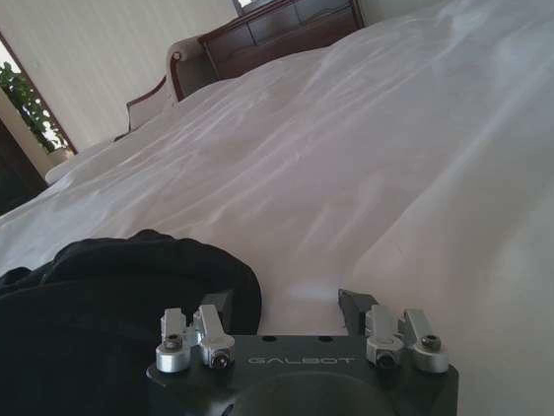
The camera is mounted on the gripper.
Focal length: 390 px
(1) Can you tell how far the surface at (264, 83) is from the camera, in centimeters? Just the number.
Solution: 94.3
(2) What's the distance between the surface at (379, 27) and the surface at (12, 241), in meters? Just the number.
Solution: 1.034
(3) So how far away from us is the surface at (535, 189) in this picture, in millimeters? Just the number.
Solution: 219
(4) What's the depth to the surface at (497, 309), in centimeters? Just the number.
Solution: 16.7
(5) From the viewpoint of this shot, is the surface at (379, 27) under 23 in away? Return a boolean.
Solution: False
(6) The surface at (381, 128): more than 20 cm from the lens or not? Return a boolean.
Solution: True
